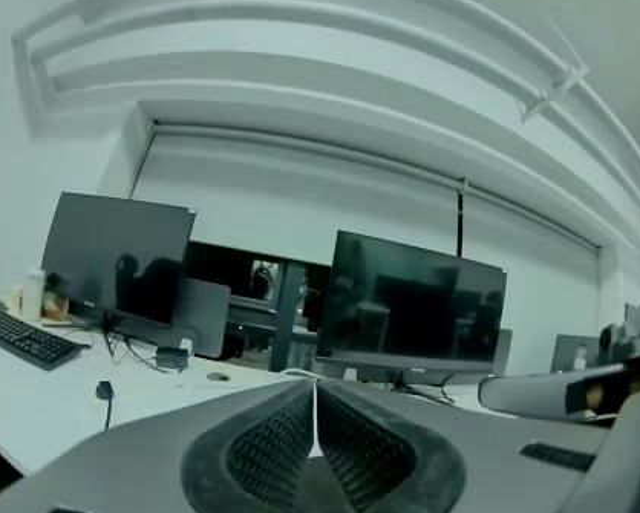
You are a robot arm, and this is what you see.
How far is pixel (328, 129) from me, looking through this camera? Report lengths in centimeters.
The camera is 100 centimeters from pixel (328, 129).

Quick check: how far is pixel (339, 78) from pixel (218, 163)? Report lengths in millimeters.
It's about 688 millimeters.

